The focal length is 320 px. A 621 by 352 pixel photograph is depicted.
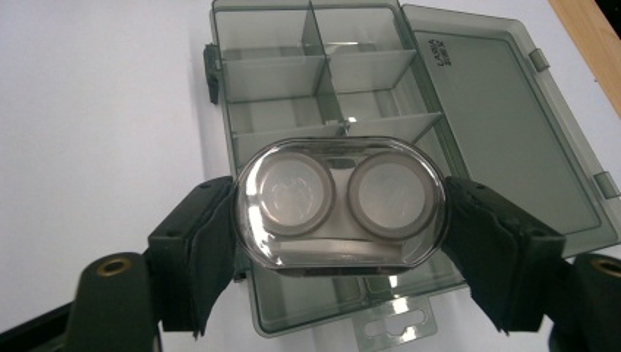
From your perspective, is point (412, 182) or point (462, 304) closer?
point (412, 182)

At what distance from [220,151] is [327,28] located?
11.9cm

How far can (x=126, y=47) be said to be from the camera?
0.224 metres

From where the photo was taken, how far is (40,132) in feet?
0.635

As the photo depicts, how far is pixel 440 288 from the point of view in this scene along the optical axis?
6.23 inches

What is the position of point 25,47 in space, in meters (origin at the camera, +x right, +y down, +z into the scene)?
(-0.190, -0.086, 0.212)

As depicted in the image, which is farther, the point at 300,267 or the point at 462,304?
the point at 462,304

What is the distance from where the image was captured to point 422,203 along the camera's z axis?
7.9 cm

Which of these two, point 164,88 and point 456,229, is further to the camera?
point 164,88

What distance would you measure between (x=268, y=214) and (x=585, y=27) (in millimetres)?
431

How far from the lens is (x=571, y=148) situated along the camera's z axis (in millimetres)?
250

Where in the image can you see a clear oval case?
(340, 204)

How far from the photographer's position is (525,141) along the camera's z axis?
9.68 inches

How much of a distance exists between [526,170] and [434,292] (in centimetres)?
14.2

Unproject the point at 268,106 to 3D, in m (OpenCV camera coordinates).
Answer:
(-0.029, -0.049, 0.225)

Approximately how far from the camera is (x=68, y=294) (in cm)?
16.7

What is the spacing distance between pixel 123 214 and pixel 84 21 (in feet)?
0.491

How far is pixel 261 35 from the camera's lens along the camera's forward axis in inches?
9.08
